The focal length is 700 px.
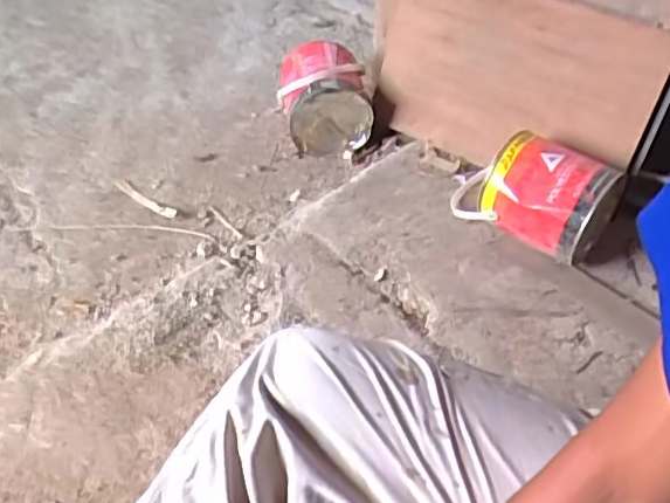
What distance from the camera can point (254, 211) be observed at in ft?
4.042

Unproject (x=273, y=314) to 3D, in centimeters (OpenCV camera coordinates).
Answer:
(-9.2, 9.3, 104.5)

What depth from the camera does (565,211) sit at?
3.290 ft

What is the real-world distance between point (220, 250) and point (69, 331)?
0.259 m

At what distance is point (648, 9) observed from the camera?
1020 millimetres

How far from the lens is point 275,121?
4.705 feet

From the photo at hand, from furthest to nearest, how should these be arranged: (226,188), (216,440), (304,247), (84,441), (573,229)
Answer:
(226,188) > (304,247) > (573,229) > (84,441) > (216,440)

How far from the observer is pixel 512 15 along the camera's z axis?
3.766 ft

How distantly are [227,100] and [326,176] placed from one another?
34.0cm

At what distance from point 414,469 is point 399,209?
0.697m

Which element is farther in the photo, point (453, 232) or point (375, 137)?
point (375, 137)

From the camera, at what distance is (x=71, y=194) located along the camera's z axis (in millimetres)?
1265

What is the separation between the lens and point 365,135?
129.1cm

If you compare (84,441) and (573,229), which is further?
(573,229)

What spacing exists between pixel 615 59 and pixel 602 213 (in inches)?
9.09

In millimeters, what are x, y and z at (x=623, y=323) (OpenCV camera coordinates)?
(410, 102, 998)

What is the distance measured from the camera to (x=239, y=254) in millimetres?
1122

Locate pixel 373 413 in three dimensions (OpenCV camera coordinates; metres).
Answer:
(0.029, 0.122, 0.528)

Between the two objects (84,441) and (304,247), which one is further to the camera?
(304,247)

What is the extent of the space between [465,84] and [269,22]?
692 millimetres

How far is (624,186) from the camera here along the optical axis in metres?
1.059

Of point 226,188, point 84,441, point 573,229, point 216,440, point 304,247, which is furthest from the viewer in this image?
point 226,188

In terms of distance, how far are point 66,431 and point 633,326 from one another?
2.566ft
